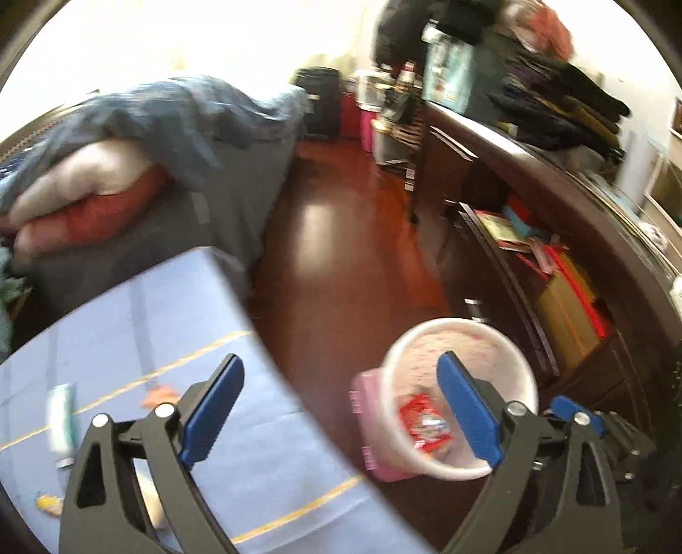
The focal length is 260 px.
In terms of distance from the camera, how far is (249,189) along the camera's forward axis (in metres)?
0.734

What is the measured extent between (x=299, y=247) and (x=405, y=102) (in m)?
1.017

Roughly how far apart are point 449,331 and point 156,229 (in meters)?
0.472

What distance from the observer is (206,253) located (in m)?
0.304

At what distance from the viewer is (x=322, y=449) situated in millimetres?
160

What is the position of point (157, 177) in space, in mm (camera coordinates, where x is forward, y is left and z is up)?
(311, 289, 167)

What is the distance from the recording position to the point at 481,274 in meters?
0.649

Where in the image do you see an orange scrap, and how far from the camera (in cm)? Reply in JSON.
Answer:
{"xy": [160, 394], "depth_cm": 15.3}

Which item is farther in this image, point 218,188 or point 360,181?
point 360,181

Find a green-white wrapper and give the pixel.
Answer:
(62, 420)

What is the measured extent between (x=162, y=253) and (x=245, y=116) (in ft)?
1.366

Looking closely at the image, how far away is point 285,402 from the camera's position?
18.5 centimetres

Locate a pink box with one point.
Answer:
[367,422]

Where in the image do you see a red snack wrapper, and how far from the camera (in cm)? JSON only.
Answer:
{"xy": [424, 420], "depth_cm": 41.3}

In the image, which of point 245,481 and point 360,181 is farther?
point 360,181

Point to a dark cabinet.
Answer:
(554, 239)

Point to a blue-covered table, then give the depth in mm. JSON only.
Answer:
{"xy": [149, 324], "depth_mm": 219}

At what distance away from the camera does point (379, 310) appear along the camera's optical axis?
0.913 meters

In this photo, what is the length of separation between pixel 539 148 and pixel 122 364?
30.68 inches

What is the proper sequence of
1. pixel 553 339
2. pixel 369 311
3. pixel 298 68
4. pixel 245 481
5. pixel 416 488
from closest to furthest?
pixel 245 481, pixel 553 339, pixel 416 488, pixel 369 311, pixel 298 68

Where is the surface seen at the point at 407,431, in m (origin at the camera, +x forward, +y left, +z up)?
(0.404, -0.117, -0.263)

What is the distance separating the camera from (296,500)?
0.427 feet

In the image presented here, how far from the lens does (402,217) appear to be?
1351mm
